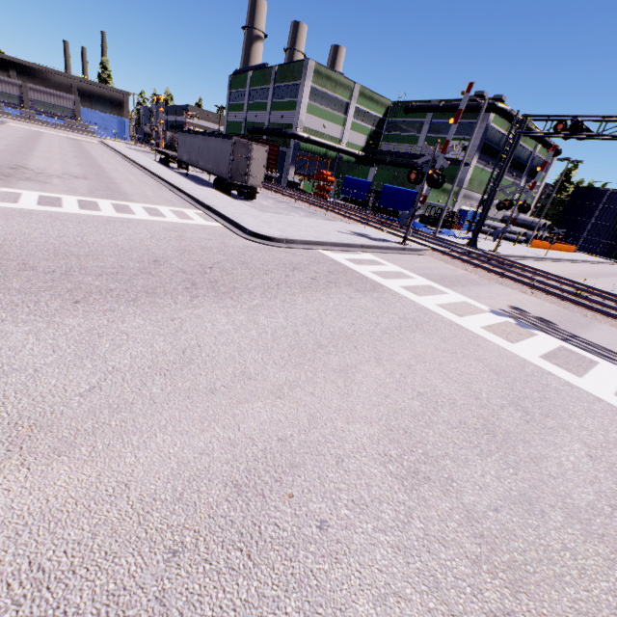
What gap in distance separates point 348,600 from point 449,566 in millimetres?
959

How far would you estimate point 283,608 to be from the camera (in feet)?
6.86

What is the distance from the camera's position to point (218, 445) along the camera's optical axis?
10.3ft

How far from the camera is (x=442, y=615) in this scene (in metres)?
2.25

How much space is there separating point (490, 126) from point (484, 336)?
42446 millimetres

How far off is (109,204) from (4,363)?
33.6 feet

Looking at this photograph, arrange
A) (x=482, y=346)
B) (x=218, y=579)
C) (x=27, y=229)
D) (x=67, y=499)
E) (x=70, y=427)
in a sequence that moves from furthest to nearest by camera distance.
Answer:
1. (x=27, y=229)
2. (x=482, y=346)
3. (x=70, y=427)
4. (x=67, y=499)
5. (x=218, y=579)

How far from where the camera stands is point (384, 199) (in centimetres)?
2995

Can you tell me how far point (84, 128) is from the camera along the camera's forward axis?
211 feet

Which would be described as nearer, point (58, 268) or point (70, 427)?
point (70, 427)

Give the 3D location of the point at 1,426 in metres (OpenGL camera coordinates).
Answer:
(-2.82, -1.08, -2.83)

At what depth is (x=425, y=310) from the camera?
841 cm

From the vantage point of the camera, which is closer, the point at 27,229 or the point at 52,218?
the point at 27,229

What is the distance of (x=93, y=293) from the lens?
539cm

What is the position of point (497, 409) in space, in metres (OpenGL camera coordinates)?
(2.97, -1.58, -4.84)

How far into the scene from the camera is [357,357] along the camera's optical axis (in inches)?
211

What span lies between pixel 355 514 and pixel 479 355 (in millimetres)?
4997

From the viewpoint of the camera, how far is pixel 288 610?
2088 mm

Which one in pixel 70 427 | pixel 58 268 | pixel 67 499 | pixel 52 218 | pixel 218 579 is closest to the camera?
pixel 218 579

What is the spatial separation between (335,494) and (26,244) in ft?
26.4

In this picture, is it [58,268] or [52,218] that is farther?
[52,218]

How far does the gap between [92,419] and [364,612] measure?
292cm

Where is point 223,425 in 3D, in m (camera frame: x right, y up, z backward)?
(-0.94, -1.29, -3.39)
